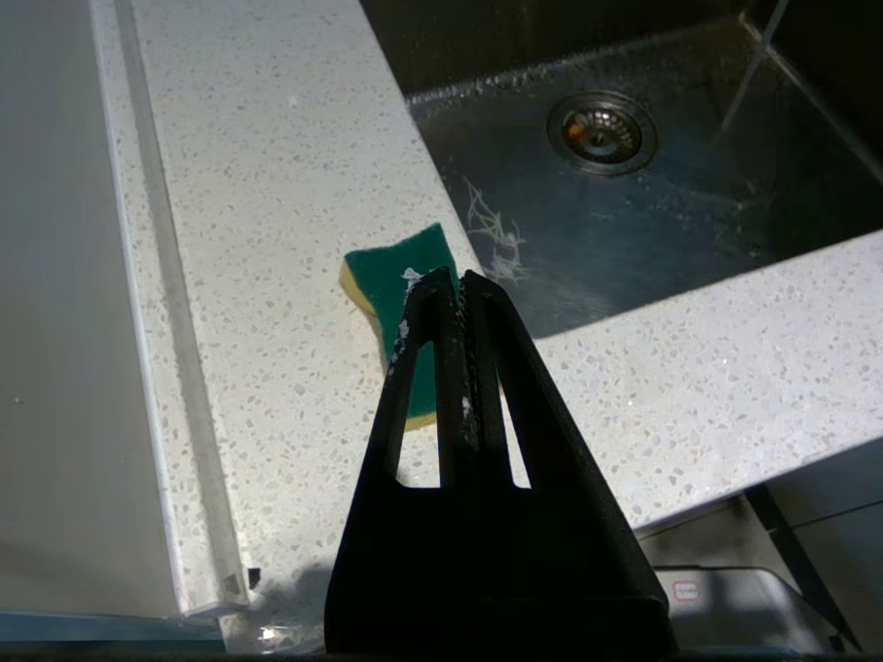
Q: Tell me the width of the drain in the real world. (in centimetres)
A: 11.1 centimetres.
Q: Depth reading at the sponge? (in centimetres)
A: 31.7 centimetres.
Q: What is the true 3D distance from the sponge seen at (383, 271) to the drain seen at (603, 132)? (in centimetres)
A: 43.5 centimetres.
